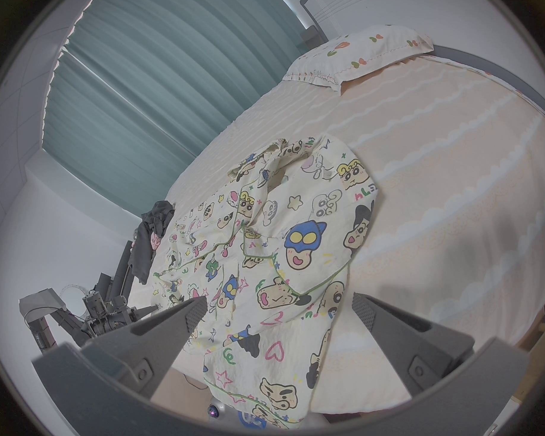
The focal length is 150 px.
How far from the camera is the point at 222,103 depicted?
122.3 cm

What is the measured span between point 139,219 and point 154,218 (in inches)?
87.56

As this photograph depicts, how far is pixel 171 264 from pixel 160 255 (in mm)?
256

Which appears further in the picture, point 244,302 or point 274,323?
point 244,302

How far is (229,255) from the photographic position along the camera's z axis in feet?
0.805

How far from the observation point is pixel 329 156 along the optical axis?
0.635ft

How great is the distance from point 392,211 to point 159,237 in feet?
2.998

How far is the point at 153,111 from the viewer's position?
1.124 metres

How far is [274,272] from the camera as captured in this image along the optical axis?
0.167 meters

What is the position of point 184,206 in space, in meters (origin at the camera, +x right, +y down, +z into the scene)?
(-0.404, -0.056, 0.653)

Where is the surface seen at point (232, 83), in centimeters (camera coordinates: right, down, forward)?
(-36.9, -120.7, 109.8)

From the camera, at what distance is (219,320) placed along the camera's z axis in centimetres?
18.8

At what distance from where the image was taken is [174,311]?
0.061 metres

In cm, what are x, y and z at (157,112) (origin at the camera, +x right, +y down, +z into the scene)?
(-115.9, -105.9, 114.7)

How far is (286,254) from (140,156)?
222.0 cm

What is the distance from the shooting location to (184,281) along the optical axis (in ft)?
1.036

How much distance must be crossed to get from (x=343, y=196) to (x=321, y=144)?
0.356 ft

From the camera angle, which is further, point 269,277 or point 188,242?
point 188,242

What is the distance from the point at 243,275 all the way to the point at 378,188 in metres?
0.205

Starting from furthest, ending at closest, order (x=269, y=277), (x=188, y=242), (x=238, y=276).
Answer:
(x=188, y=242)
(x=238, y=276)
(x=269, y=277)

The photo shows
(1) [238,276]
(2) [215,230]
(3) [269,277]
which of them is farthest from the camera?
(2) [215,230]

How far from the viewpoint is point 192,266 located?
12.72 inches

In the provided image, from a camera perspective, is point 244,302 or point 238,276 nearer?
point 244,302
